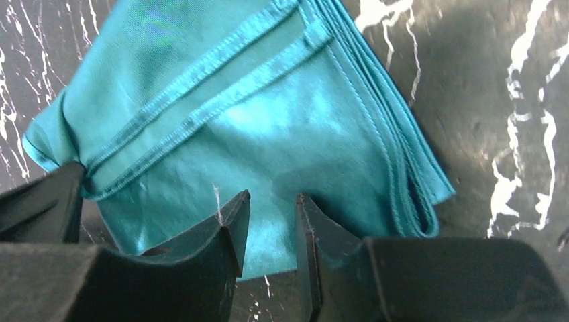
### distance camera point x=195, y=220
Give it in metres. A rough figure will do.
0.19 m

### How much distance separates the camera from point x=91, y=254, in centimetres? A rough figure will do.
4 cm

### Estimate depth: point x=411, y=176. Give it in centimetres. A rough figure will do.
12 cm

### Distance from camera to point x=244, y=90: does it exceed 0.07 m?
yes

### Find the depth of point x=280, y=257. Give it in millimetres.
170 mm

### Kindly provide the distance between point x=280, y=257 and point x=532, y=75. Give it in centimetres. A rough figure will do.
14 cm

